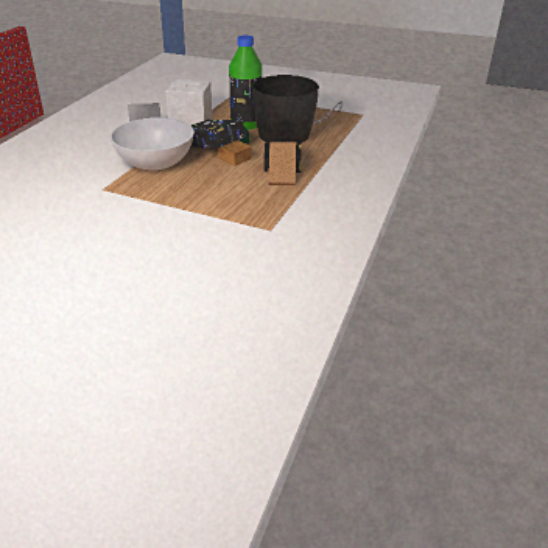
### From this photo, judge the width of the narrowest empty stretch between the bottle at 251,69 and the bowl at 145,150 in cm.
13.2 cm

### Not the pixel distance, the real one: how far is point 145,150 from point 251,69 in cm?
24.6 cm

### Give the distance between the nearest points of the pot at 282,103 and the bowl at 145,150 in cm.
12.9 cm

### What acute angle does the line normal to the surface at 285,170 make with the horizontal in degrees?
60 degrees

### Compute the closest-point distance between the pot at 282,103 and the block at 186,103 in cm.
9.9 cm

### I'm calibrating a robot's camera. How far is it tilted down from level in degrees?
37 degrees

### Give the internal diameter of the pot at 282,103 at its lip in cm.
11.6 cm

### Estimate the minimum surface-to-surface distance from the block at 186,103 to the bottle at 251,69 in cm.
4.5 cm

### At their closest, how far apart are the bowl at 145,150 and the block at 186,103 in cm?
9.2 cm

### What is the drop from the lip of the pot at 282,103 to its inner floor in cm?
9.4 cm

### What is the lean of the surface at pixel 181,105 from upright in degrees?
0 degrees

